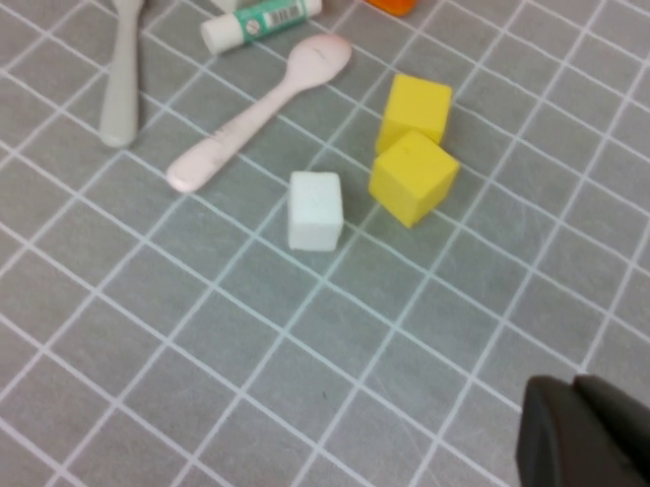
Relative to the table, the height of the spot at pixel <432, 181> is 0.038 m.
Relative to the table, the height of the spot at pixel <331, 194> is 0.038 m.
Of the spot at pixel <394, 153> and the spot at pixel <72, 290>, the spot at pixel <72, 290> is lower.
